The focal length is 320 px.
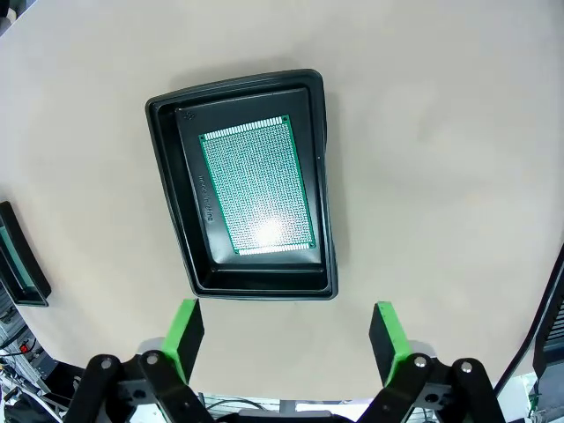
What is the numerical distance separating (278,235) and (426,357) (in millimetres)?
210

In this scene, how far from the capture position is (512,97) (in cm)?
19.7

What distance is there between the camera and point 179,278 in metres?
0.340

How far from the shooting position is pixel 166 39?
0.754ft

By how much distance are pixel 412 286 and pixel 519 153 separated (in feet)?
0.536

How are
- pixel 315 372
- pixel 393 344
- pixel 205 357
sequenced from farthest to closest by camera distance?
pixel 205 357 → pixel 315 372 → pixel 393 344

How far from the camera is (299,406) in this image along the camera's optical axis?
0.586m

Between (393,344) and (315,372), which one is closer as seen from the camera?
(393,344)

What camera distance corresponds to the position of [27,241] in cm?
38.1

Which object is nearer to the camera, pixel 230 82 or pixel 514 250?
pixel 230 82

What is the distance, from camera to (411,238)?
26.9 centimetres

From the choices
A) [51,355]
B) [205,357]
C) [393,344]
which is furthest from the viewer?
[51,355]

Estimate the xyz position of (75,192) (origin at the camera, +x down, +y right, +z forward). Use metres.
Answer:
(-0.033, -0.245, 0.318)

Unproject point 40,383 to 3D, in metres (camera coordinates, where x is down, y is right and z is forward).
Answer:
(1.097, -1.624, 1.460)

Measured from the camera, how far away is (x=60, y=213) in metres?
0.338

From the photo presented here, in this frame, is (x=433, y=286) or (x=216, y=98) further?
(x=433, y=286)

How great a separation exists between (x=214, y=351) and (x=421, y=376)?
1.158 ft

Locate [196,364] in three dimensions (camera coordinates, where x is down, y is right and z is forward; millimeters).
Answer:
(205, -121, 408)

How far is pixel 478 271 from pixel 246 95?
0.271 metres

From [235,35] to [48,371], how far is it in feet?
6.091

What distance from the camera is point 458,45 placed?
19.1cm

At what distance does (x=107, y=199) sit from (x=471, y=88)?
36.9 cm

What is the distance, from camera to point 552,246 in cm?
24.0
